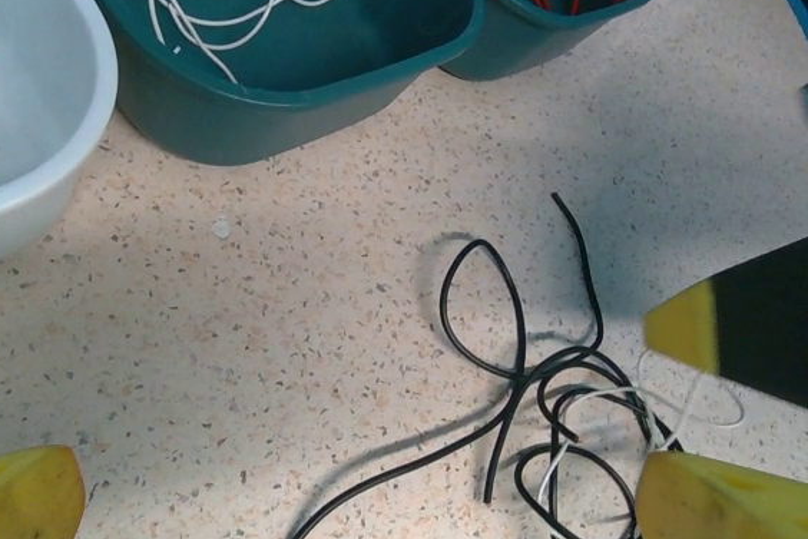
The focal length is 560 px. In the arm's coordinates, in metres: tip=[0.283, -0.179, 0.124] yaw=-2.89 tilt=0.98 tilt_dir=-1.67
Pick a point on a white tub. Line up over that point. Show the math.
White tub: at (3, 65)
Where the gripper would land: (205, 500)
Offset right in the image ~ -0.092 m
Offset up in the image ~ 0.144 m
Image right, in the arm's axes = (cos(yaw), sin(yaw)) = (cos(-2.89), sin(-2.89)) = (-0.969, -0.249)
Image up, in the arm's axes = (-sin(yaw), cos(yaw)) = (0.249, -0.969)
Move = offset right * image right + offset up * image up = -0.092 * (-0.969, -0.249) + 0.144 * (0.249, -0.969) = (0.125, -0.117) m
Target = tip + move = (0.283, -0.179) + (0.125, -0.117) = (0.408, -0.296) m
Distance to move = sqrt(0.125**2 + (-0.117)**2) = 0.171 m
Lined up before the move (within 0.02 m)? 0.171 >= 0.02, so no
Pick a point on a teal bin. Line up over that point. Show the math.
Teal bin: at (323, 68)
Where the gripper would land: (205, 500)
Offset right in the image ~ 0.032 m
Offset up in the image ~ 0.194 m
Image right, in the arm's axes = (cos(yaw), sin(yaw)) = (cos(-2.89), sin(-2.89)) = (-0.969, -0.249)
Image up, in the arm's axes = (-sin(yaw), cos(yaw)) = (0.249, -0.969)
Move = offset right * image right + offset up * image up = 0.032 * (-0.969, -0.249) + 0.194 * (0.249, -0.969) = (0.017, -0.196) m
Target = tip + move = (0.283, -0.179) + (0.017, -0.196) = (0.300, -0.375) m
Distance to move = sqrt(0.017**2 + (-0.196)**2) = 0.197 m
Lined up before the move (within 0.02 m)? 0.197 >= 0.02, so no
